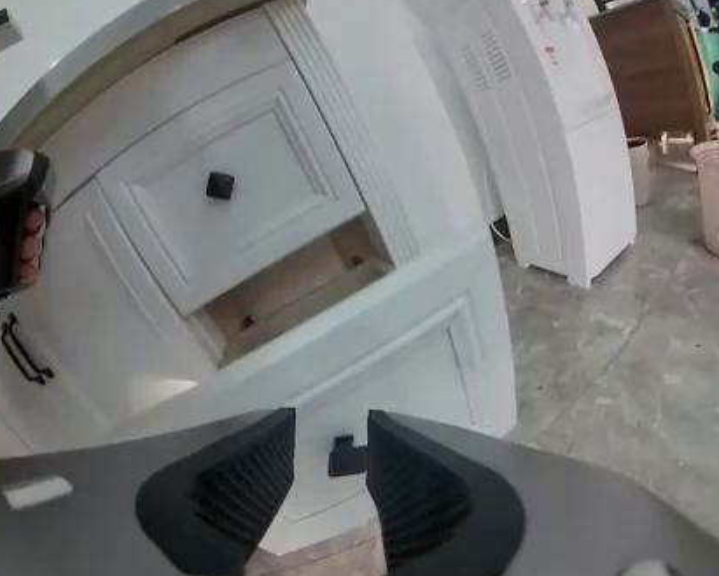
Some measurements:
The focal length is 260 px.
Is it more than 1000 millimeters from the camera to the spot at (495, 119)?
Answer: nope
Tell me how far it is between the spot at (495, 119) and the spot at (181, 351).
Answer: 854 millimeters
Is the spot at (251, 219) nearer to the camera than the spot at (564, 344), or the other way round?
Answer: the spot at (251, 219)
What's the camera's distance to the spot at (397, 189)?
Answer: 829 millimeters
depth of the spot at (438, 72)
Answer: 739 millimeters
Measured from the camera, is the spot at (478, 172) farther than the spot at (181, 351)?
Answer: yep
